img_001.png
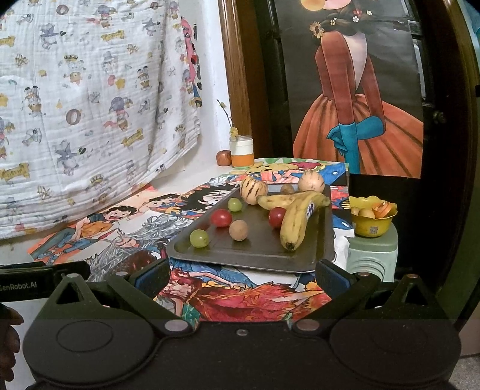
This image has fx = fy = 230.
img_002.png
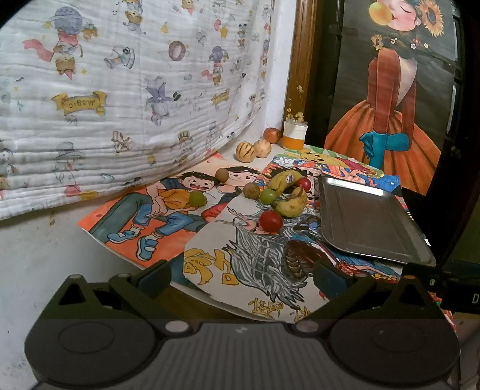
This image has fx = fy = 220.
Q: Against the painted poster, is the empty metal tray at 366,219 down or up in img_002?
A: Down.
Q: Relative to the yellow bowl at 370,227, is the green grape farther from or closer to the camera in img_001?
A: Closer.
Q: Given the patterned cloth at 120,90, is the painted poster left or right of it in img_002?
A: Right.
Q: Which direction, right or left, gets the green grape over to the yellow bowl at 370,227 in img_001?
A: Right.
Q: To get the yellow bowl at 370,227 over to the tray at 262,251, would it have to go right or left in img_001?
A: Left.
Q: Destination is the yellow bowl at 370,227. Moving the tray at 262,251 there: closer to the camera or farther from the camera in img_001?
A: Farther.
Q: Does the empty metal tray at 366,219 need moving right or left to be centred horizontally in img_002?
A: Left.
